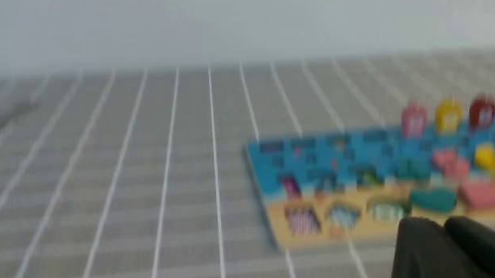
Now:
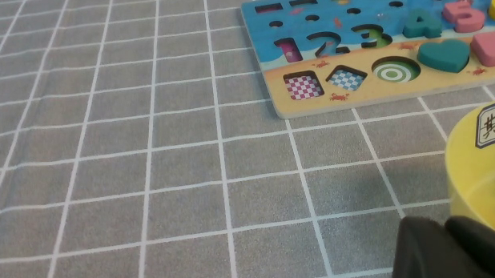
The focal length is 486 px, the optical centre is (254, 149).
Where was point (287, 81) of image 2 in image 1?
[287, 213]
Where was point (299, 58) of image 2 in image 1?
[299, 192]
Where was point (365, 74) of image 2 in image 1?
[360, 211]
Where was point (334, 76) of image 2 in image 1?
[331, 211]
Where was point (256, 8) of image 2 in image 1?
[261, 145]
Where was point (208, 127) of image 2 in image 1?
[211, 255]
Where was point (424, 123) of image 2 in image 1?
hidden
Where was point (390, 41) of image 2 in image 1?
[382, 181]
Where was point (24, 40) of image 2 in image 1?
[45, 166]
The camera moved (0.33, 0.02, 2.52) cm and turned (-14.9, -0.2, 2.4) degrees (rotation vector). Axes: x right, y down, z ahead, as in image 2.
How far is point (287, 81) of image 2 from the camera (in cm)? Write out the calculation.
In image 1: (287, 213)
Lens distortion: small
Corrected for the turn = (287, 213) rotated by (14.9, 0.2, -2.4) degrees = (289, 84)
Shift in y = 84 - 81 = 3 px, too small to triangulate
Estimated depth ≈ 37.0 cm
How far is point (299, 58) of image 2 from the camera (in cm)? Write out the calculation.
In image 1: (299, 192)
Lens distortion: small
Corrected for the turn = (299, 192) rotated by (14.9, 0.2, -2.4) degrees = (300, 63)
Shift in y = 63 - 58 = 5 px, too small to triangulate
Estimated depth ≈ 39.0 cm
